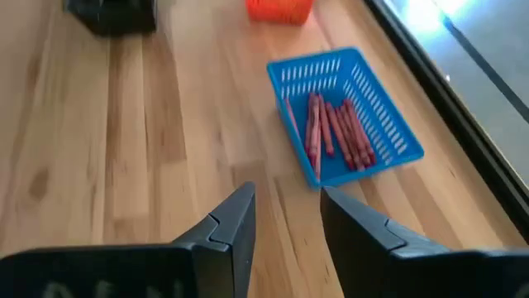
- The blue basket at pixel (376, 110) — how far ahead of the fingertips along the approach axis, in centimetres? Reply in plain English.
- The fingertips would come level with the blue basket at pixel (376, 110) after a forward move of 19.8 centimetres.
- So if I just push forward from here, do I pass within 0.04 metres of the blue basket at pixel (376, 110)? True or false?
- false
